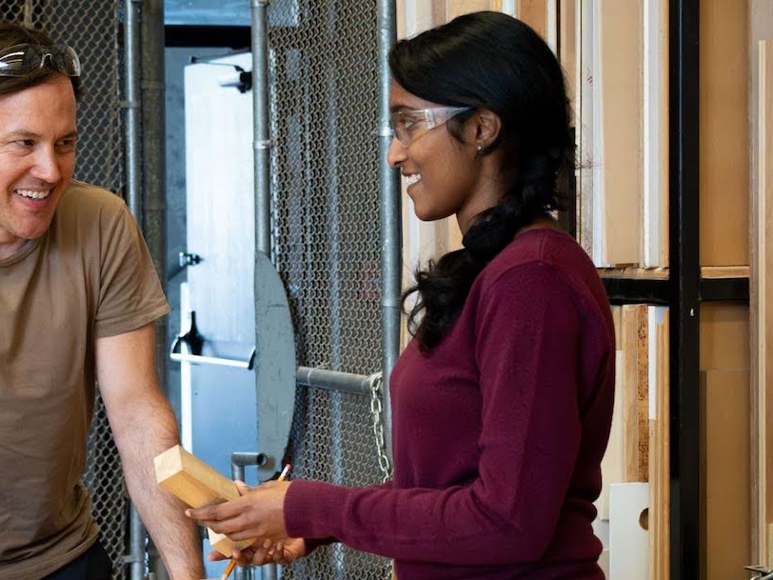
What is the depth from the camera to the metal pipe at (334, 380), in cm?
477.3
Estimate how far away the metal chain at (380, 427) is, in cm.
442.2
